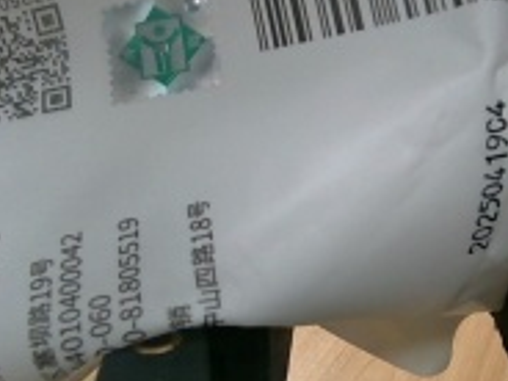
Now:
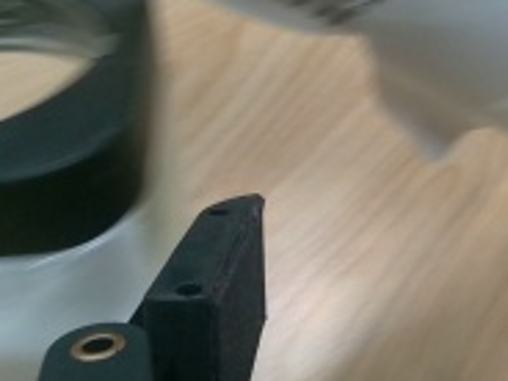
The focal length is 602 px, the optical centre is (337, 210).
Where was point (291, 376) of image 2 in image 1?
out of view
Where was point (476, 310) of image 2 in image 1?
out of view
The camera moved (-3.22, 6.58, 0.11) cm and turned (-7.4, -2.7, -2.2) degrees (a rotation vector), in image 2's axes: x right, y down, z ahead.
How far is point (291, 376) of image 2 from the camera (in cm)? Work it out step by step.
Match in image 1: out of view, so can't triangulate
Depth: about 14.9 cm
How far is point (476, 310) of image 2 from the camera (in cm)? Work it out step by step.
Match in image 1: out of view, so can't triangulate
Depth: about 16.7 cm
